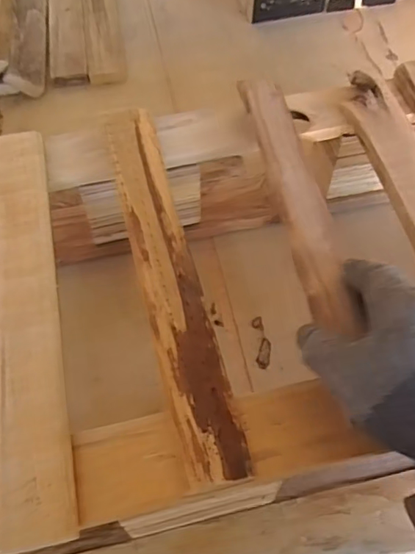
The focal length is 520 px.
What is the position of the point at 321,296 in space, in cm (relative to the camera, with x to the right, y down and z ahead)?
(8.3, 1.4, 38.3)

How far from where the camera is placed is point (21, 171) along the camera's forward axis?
46.4 centimetres

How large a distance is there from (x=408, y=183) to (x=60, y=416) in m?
0.34

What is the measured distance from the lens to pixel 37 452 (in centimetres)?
33.4

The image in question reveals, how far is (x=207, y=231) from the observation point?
586mm

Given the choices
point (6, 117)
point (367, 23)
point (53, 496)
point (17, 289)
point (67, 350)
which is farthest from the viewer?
point (367, 23)

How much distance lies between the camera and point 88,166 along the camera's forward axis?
0.49 metres

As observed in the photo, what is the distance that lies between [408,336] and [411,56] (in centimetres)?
61.1

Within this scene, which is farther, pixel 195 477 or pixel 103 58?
pixel 103 58

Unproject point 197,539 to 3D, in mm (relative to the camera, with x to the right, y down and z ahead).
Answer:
(-8, 210, 413)

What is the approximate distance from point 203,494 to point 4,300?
0.660 feet

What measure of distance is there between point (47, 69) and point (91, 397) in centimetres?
47.9

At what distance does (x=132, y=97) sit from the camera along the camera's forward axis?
715 millimetres

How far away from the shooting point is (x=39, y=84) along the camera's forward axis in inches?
27.80

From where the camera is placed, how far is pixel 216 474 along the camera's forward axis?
0.33m

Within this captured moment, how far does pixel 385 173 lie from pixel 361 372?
23.1cm

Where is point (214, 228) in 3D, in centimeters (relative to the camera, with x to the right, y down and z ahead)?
(0.7, -5.5, 58.9)

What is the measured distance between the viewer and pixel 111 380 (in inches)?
19.56

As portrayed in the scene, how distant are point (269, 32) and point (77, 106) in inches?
12.34

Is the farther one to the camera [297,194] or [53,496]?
[297,194]

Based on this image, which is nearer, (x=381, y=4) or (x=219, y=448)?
(x=219, y=448)

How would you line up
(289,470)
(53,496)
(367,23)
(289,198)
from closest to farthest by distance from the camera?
(53,496) < (289,470) < (289,198) < (367,23)

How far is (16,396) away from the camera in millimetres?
351
